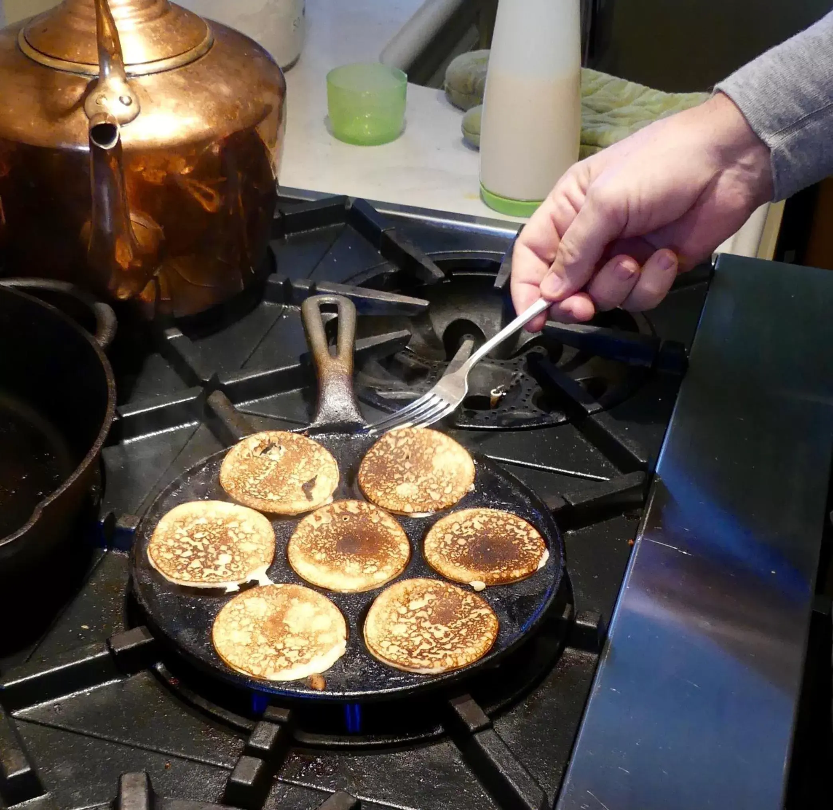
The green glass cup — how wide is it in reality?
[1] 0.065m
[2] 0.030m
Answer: [1] 0.065m
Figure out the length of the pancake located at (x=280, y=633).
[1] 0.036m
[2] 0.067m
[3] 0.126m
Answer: [2] 0.067m
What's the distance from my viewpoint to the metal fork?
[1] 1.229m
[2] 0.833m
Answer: [2] 0.833m
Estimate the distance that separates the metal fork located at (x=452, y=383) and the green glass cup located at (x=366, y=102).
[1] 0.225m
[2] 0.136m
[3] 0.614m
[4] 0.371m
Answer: [4] 0.371m
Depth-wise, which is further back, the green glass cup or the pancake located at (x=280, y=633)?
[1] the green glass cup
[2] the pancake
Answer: [1] the green glass cup
